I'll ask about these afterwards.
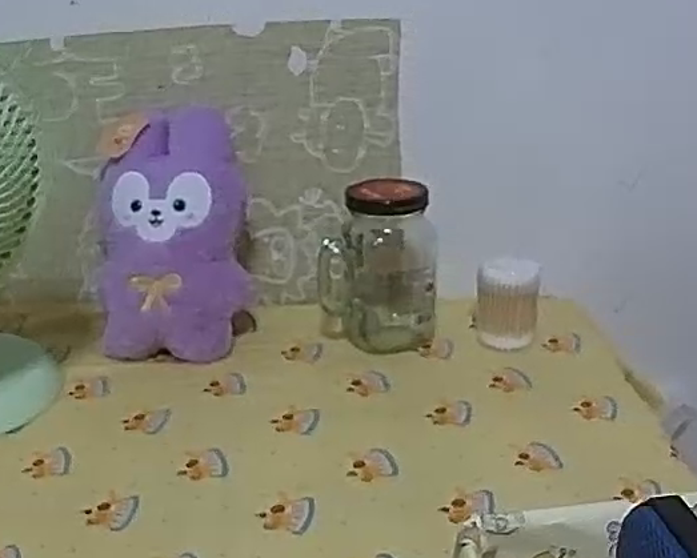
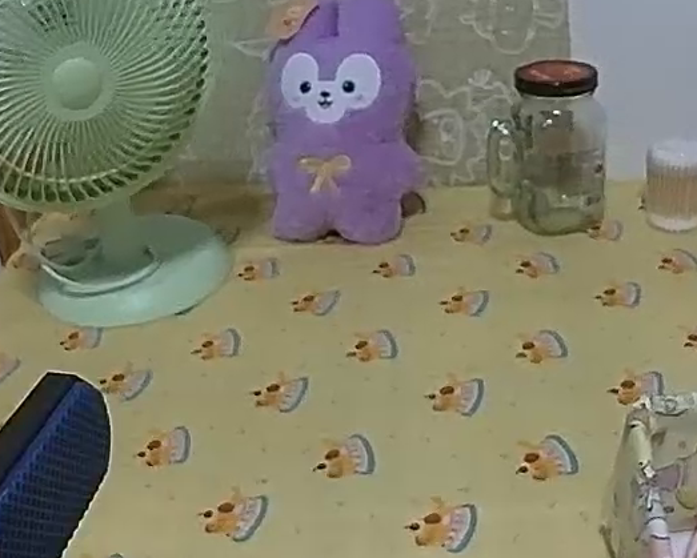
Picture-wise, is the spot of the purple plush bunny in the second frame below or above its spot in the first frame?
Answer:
above
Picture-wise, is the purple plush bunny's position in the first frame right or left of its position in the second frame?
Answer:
left
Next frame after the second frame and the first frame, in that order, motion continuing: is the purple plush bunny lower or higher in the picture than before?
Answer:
lower
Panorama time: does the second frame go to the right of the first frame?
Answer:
no
